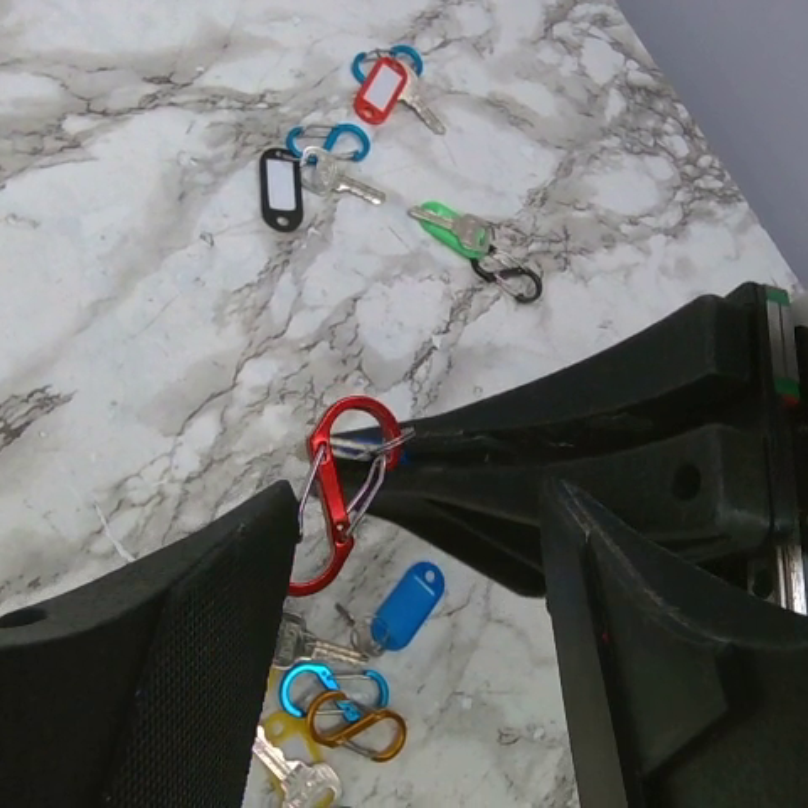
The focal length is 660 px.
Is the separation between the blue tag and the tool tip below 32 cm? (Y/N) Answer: Y
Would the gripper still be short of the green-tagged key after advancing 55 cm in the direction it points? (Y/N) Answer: N
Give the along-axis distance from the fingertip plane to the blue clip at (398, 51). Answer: 37.0 cm.
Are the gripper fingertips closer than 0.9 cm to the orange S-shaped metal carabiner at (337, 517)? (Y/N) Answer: N
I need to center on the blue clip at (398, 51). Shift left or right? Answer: Should be left.
